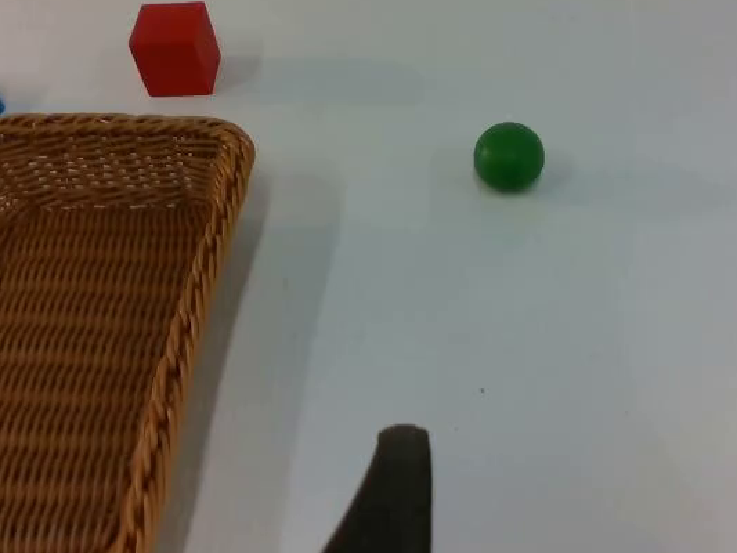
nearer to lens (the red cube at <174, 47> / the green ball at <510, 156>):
green ball
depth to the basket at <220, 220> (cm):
46
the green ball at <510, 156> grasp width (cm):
4
